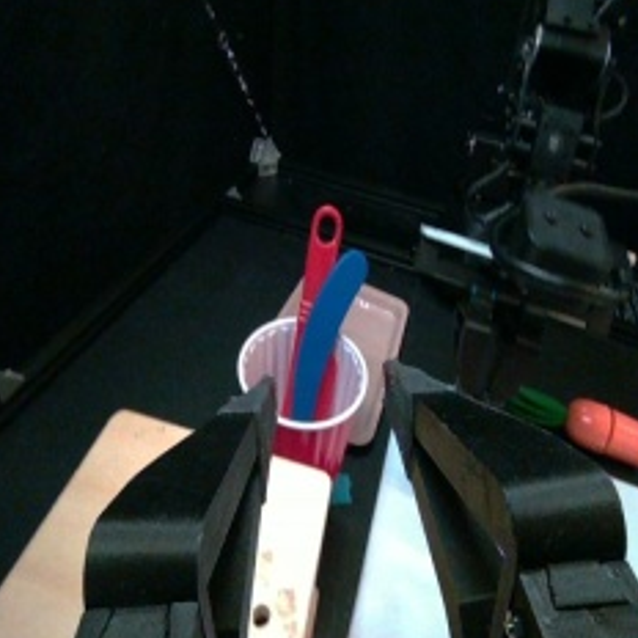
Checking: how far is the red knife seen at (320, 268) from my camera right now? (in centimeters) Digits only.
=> 34.2
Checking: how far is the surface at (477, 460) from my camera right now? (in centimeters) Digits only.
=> 8.3
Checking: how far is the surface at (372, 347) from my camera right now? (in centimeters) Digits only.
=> 50.7
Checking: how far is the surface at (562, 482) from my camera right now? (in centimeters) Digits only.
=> 7.4
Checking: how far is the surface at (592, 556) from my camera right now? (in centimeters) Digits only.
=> 7.2
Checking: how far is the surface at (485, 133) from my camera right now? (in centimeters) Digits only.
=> 59.6
